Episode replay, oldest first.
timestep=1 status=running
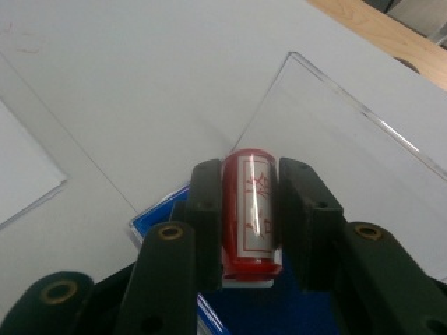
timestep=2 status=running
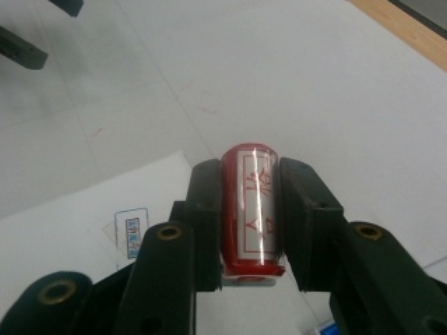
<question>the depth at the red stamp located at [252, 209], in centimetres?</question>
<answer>From the viewpoint of this photo, the red stamp located at [252, 209] is 8.7 centimeters away.</answer>
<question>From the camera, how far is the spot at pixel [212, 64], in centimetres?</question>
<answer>The camera is separated from the spot at pixel [212, 64] by 33.1 centimeters.</answer>
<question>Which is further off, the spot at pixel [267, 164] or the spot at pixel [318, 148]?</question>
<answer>Measured from the camera, the farther of the spot at pixel [267, 164] and the spot at pixel [318, 148] is the spot at pixel [318, 148].</answer>
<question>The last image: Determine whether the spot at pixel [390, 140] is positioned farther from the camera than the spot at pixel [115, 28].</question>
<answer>no</answer>
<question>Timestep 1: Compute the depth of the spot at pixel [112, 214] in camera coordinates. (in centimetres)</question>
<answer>Measured from the camera, the spot at pixel [112, 214] is 20.6 centimeters away.</answer>
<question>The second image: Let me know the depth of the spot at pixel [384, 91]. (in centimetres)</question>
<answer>The camera's distance to the spot at pixel [384, 91] comes out to 32.5 centimeters.</answer>
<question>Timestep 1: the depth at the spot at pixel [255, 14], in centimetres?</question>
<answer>The z-distance from the camera to the spot at pixel [255, 14] is 33.2 centimeters.</answer>
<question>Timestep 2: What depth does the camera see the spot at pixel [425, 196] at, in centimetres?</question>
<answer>The camera sees the spot at pixel [425, 196] at a depth of 25.5 centimeters.</answer>
